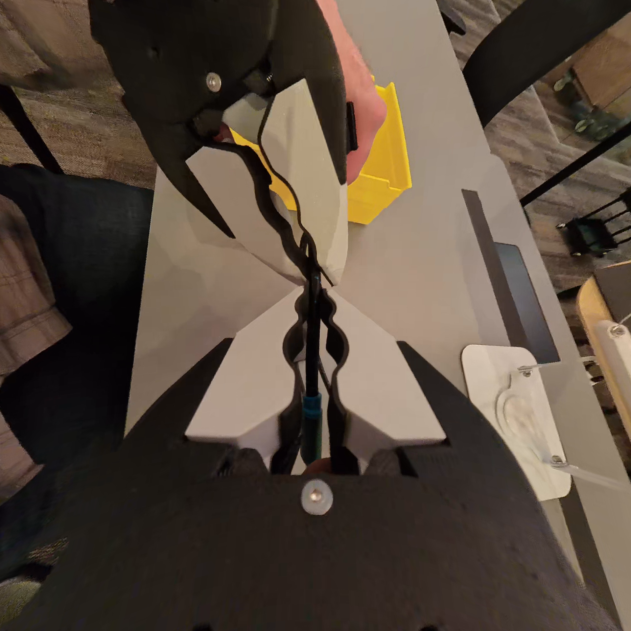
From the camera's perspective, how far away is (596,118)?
8.425ft

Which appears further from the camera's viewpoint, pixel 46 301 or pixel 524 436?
pixel 524 436

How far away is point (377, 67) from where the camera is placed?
633 mm

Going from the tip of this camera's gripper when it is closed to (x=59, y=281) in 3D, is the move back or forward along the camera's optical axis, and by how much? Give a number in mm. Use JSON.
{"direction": "forward", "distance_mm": 151}

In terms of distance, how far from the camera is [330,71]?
9.9 centimetres

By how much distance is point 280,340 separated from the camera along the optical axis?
0.094 meters

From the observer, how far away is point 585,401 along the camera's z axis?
0.484 metres

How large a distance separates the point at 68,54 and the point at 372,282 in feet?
1.223

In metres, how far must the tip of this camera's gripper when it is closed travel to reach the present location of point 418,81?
0.826

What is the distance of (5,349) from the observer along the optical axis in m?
0.245

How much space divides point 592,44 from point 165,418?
4.497 meters

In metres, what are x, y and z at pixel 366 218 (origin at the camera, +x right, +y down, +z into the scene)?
(0.084, -0.158, 0.430)

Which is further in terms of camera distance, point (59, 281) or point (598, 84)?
point (598, 84)

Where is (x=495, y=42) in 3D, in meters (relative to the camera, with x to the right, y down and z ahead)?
(0.654, -0.992, 0.962)

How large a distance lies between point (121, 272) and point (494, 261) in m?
0.640

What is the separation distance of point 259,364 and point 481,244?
599 millimetres

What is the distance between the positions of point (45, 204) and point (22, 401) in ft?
0.712

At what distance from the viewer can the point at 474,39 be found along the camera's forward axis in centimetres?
263.6

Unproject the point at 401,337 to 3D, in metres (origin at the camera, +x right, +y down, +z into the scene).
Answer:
(0.130, 0.033, 0.402)

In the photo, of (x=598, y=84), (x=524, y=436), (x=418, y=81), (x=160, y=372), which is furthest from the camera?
(x=598, y=84)

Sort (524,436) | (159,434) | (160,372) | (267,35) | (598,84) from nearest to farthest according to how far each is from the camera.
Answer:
1. (159,434)
2. (267,35)
3. (160,372)
4. (524,436)
5. (598,84)

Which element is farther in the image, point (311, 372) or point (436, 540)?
point (311, 372)

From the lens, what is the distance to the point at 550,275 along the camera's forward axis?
5.805 ft

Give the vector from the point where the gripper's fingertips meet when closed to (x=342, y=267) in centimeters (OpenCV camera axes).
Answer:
(1.5, -1.3, -0.4)

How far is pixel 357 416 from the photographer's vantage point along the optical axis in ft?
0.225

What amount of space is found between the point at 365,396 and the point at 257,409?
0.030m

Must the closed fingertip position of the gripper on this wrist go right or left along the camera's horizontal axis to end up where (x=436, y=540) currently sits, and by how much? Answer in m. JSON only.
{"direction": "right", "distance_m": 0.020}
